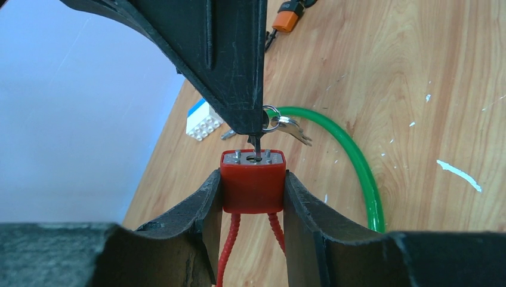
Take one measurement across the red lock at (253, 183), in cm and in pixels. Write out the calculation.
True size ≈ 3.3 cm
Opposite edges: (253, 150), (253, 213)
Size in the image = 213 - 150 = 63 px
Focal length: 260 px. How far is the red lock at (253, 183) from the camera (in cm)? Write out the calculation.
Distance = focal length · true size / size in the image = 260 · 3.3 / 63 = 13.6 cm
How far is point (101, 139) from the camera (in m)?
0.571
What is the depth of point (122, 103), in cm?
59.7
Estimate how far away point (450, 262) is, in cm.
3.2
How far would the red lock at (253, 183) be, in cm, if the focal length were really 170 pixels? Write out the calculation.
Distance = focal length · true size / size in the image = 170 · 3.3 / 63 = 8.9 cm
